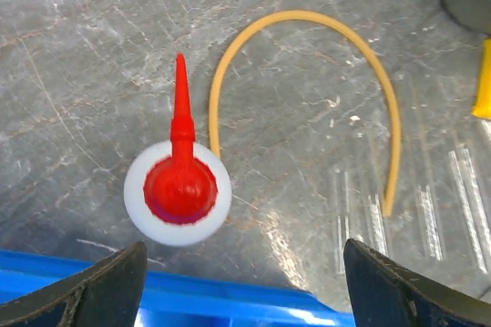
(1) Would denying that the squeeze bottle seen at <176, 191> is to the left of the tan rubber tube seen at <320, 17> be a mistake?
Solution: yes
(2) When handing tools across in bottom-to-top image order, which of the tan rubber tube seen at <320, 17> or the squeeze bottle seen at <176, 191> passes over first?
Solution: the squeeze bottle
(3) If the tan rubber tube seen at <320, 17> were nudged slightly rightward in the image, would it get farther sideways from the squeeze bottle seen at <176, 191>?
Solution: yes
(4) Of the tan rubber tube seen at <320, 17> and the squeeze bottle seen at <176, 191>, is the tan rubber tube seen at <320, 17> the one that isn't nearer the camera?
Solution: yes
